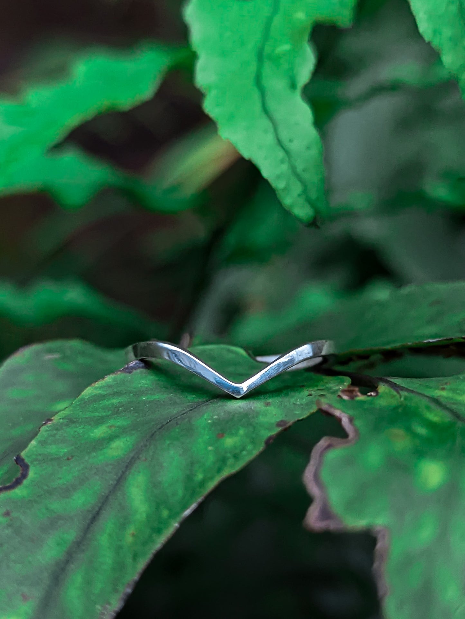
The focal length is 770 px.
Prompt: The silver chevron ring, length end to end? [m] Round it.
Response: 0.02

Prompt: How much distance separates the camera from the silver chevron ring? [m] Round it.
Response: 0.07

